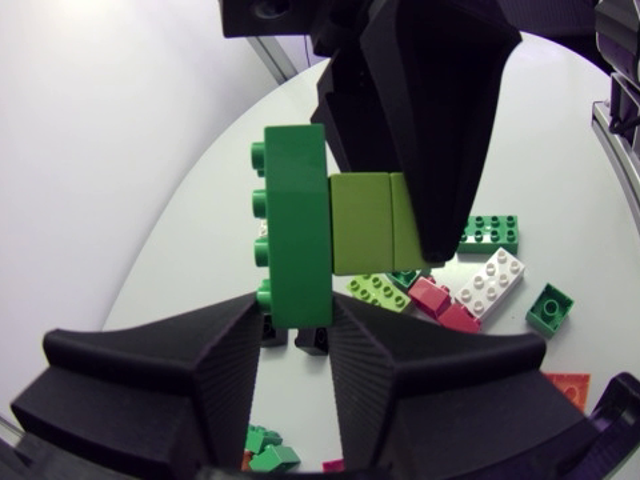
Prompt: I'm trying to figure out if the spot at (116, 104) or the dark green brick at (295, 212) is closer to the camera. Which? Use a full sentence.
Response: Of the two, the spot at (116, 104) and the dark green brick at (295, 212), the one nearest the camera is the dark green brick at (295, 212).

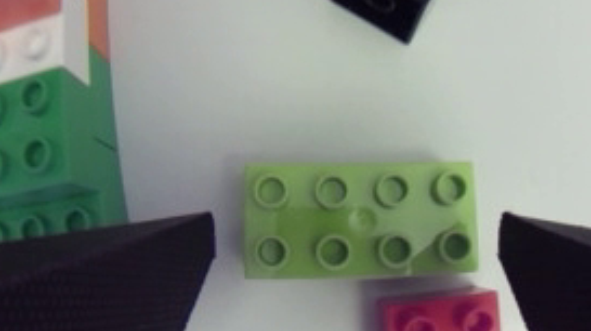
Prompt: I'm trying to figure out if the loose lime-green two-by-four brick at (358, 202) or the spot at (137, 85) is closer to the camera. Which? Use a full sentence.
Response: Of the two, the loose lime-green two-by-four brick at (358, 202) and the spot at (137, 85), the one nearest the camera is the loose lime-green two-by-four brick at (358, 202).

